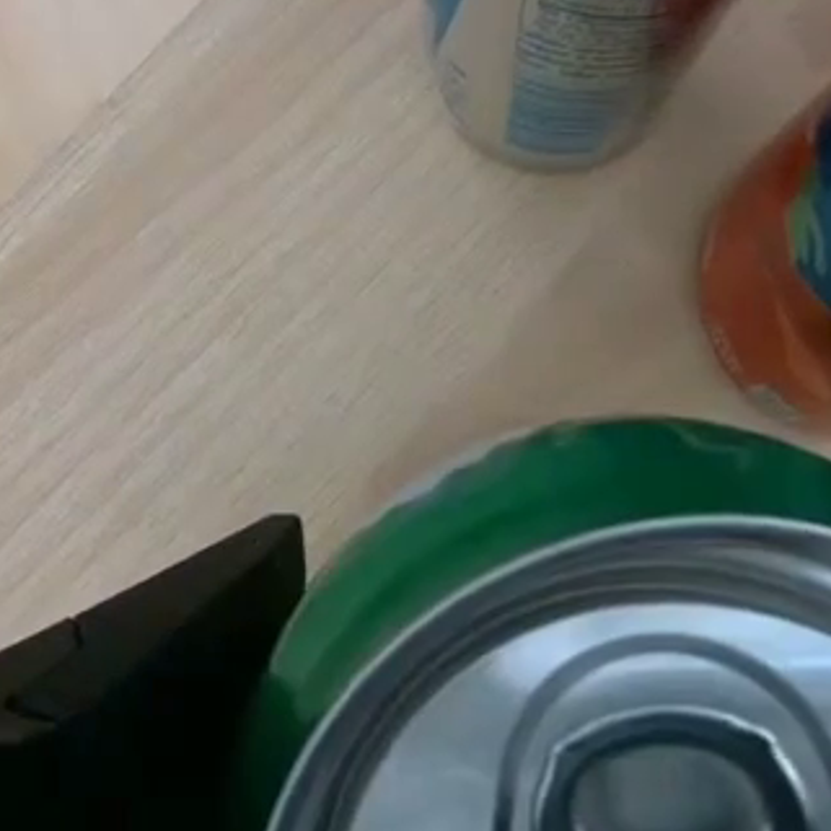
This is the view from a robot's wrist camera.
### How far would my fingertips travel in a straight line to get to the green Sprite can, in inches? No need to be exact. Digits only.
2

